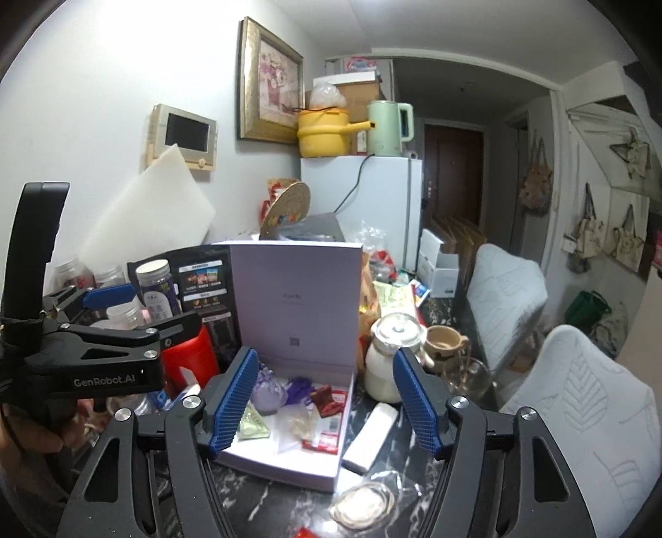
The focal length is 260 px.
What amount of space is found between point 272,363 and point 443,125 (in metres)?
3.85

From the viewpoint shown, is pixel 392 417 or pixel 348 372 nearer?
pixel 392 417

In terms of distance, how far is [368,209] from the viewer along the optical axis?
1004 millimetres

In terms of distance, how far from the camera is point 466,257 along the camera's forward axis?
941 mm

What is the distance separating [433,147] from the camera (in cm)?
309.9

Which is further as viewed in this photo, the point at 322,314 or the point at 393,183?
the point at 393,183

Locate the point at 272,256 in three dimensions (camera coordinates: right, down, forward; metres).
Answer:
(-0.086, -0.041, 0.400)

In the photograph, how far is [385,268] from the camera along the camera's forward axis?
0.78 m

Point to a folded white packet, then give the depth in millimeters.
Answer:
[370, 437], 341 millimeters

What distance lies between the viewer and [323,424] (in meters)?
0.38

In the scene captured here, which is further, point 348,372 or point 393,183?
point 393,183

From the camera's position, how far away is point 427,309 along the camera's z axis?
727 mm

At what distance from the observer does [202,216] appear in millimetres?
601

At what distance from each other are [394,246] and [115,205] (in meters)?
0.97

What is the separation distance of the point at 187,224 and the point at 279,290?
1.110ft

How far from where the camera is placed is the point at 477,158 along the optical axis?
2899mm

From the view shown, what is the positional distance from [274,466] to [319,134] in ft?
3.41

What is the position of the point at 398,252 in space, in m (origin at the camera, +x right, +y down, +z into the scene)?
(0.302, -0.126, 1.031)
